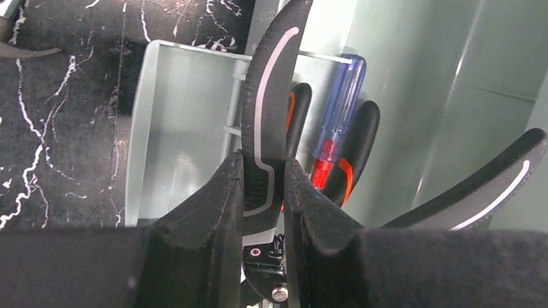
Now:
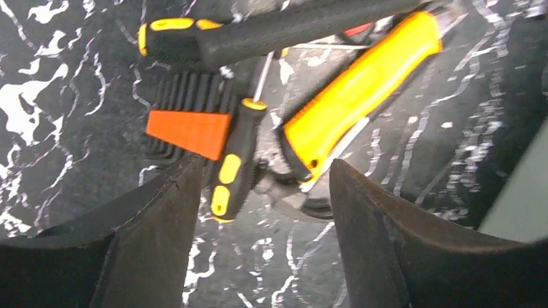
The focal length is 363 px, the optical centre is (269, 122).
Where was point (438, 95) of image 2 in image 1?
out of view
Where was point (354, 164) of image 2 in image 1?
out of view
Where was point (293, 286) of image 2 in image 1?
[46, 159]
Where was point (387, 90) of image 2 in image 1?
out of view
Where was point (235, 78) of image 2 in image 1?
out of view
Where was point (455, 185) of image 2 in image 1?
[214, 7]
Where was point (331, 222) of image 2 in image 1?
[70, 67]
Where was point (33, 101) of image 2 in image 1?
out of view
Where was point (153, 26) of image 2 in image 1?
out of view
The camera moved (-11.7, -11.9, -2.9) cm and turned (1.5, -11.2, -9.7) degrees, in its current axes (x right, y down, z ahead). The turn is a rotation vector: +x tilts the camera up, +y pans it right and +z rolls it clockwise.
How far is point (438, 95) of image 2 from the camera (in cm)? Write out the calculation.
Same point in image 1: out of view, so can't triangulate
Depth by eye ≈ 25.1 cm
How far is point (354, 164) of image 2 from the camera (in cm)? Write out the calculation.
Same point in image 1: out of view, so can't triangulate
Depth by eye ≈ 26.0 cm
